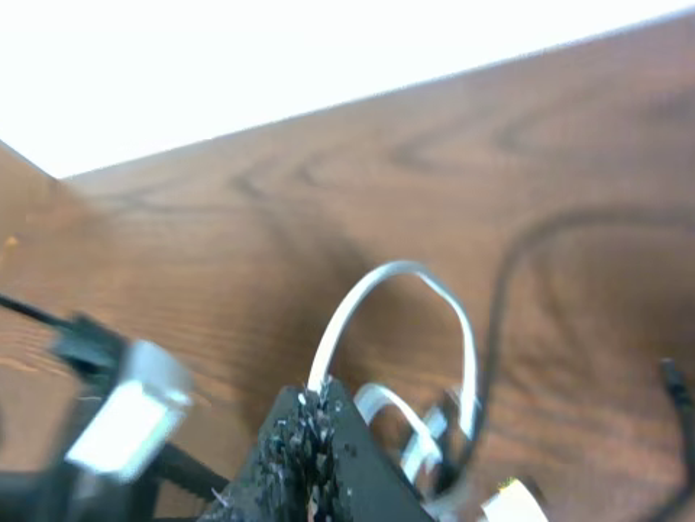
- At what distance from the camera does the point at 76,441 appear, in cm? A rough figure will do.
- 17 cm
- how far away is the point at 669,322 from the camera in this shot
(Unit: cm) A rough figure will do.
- 28 cm
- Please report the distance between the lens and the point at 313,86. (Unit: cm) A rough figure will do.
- 52 cm
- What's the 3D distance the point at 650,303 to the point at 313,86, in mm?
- 384 mm
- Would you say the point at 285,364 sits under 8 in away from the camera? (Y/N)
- N
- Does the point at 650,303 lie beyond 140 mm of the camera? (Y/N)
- Y
